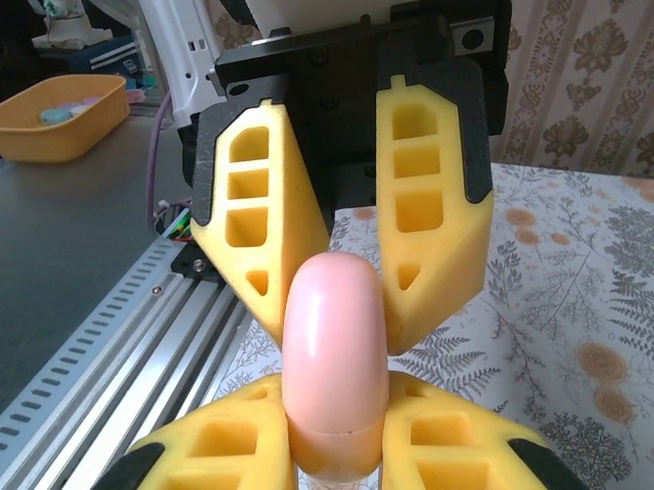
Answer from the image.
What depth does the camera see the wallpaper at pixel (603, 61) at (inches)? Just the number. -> 22.8
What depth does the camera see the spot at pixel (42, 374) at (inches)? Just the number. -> 13.8
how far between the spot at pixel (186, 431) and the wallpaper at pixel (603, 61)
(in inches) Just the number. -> 28.7
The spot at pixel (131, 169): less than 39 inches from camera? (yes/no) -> Yes.
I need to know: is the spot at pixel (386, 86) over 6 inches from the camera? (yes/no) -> No.
